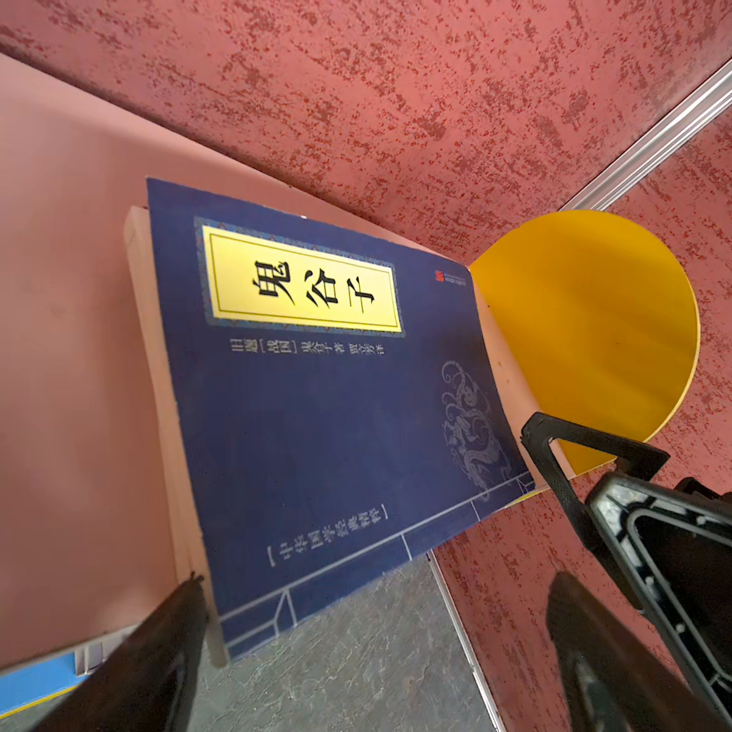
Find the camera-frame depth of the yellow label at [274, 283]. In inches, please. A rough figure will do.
It's about 6 inches away.
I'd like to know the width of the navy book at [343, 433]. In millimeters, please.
Close to 130 millimeters.
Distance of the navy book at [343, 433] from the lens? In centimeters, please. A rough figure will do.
15 centimeters or so.
